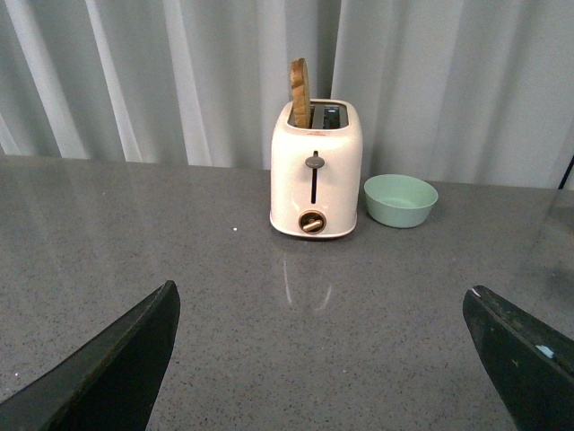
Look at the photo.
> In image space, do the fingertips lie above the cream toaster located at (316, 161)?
No.
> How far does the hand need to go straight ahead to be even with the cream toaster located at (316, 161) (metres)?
Approx. 0.350 metres.
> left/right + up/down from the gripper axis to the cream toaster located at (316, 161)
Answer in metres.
Right by 0.029 metres and down by 0.091 metres.
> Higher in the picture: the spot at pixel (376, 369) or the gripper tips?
The gripper tips.
